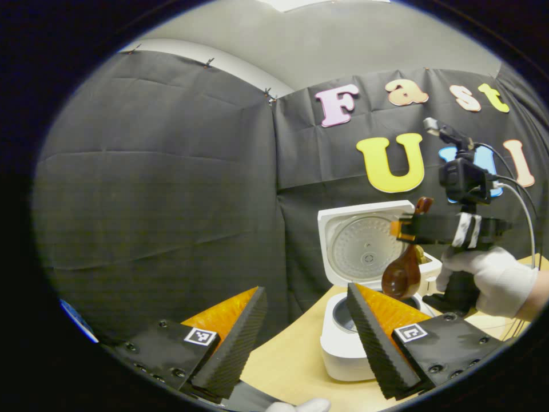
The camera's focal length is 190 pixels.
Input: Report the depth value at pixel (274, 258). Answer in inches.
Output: That's 42.1 in.
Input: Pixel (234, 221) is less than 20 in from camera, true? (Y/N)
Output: N.
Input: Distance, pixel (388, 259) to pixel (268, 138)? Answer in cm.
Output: About 109.2 cm.
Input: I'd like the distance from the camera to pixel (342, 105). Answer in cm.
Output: Roughly 95.6 cm.
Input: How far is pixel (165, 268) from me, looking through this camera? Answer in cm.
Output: Around 59.5 cm.
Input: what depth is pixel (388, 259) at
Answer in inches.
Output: 17.1 in, roughly.
